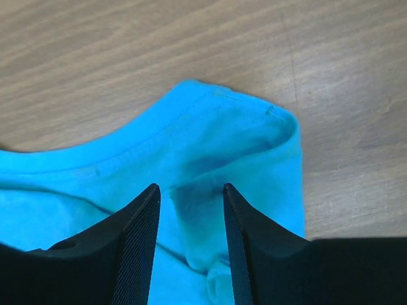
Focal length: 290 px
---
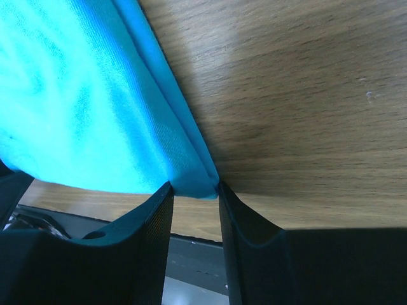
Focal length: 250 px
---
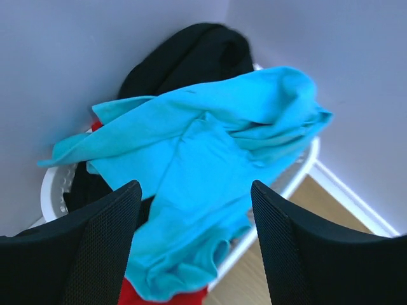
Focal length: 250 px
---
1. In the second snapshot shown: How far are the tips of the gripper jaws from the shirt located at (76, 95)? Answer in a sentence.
Measured at the fingertips, my distance to the shirt located at (76, 95) is 8.0 cm.
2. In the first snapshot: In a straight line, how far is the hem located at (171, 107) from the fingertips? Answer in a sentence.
Measured from the fingertips, the hem located at (171, 107) is 5.3 cm away.
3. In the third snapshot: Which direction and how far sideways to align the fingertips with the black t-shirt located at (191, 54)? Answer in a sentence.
Relative to the jaws, the side-to-side position of the black t-shirt located at (191, 54) is 0.9 cm to the left.
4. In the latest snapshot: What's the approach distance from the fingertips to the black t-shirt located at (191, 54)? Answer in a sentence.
Along where the gripper points, the separation between its tips and the black t-shirt located at (191, 54) is 17.6 cm.
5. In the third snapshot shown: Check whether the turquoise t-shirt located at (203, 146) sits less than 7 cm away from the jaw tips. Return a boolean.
false
